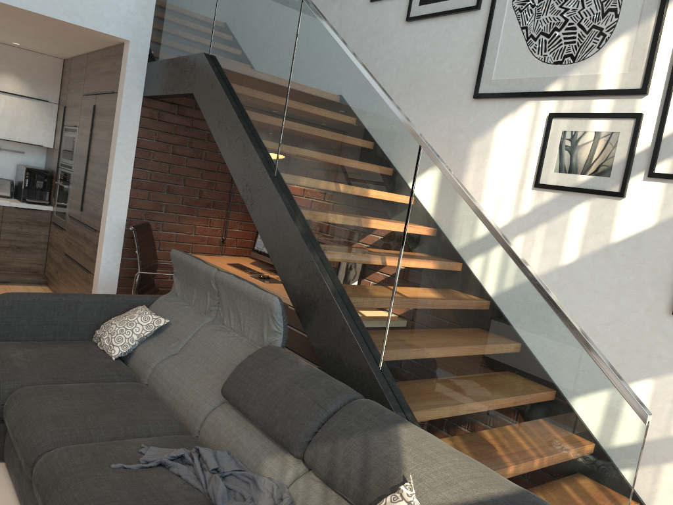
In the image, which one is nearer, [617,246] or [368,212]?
[368,212]

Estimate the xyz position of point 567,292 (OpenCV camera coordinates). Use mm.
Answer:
(1204, 207, 3038)

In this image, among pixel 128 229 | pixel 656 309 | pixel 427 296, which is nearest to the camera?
pixel 427 296

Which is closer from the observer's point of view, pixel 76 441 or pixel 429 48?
pixel 76 441

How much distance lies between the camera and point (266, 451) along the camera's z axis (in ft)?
7.44

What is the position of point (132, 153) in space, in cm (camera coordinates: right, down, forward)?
(-166, -81, 474)

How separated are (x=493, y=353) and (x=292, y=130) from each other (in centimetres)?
164

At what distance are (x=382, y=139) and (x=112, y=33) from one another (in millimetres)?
3003

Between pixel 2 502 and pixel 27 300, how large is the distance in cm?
119

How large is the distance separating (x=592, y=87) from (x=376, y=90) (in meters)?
1.23

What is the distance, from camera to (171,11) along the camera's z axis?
447 cm

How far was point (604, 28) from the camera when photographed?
2.96 metres

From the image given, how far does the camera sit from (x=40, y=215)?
19.9 ft

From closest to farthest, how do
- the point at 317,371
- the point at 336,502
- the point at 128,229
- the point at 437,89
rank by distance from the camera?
1. the point at 336,502
2. the point at 317,371
3. the point at 437,89
4. the point at 128,229

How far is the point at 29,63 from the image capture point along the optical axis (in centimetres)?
599

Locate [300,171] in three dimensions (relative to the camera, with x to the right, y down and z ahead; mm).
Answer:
(-183, -411, 2976)

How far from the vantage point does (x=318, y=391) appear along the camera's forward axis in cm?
228

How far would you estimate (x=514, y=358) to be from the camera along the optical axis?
1.93 m

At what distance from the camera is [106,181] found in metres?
4.79

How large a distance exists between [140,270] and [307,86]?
2250mm

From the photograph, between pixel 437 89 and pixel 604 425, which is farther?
pixel 437 89

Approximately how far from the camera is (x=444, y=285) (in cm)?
219

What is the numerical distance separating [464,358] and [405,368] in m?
0.30
